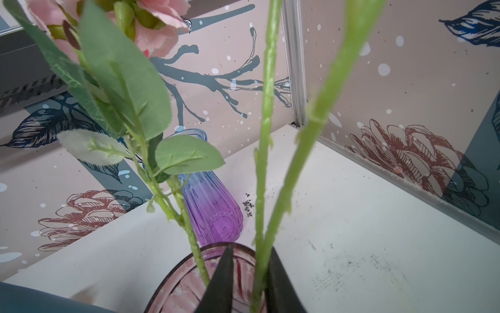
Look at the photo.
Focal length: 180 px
How far sideways, vertically and forward or back is the pink vase seen at column 177, row 296 from the tool tip?
Answer: Left: 52 mm, then down: 58 mm, then forward: 10 mm.
fingertips to the stem seen at column 200, row 262 under 71 mm?
Answer: Yes.
